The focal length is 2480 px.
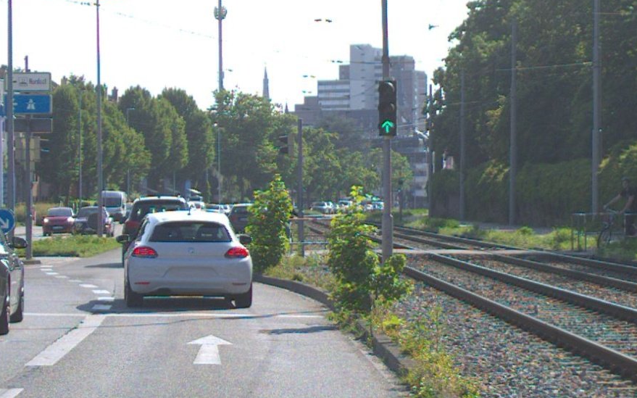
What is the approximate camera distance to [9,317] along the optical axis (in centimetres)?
2714

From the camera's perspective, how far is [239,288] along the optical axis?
113 feet

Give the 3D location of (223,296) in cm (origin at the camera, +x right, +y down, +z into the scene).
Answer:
(-131, 134, 3431)

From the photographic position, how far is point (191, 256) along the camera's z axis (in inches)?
1354

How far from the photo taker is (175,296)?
3431 centimetres

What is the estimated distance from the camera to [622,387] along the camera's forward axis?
21213 mm

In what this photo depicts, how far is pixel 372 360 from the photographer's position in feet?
83.0

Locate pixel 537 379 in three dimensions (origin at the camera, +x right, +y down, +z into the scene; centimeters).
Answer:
(195, 160, 2220)

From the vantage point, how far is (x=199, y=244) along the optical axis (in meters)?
34.4

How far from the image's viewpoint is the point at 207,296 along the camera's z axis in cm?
3430

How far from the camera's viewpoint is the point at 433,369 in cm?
2227

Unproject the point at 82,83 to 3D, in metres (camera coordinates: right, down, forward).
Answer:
(-5.99, -2.92, 62.84)
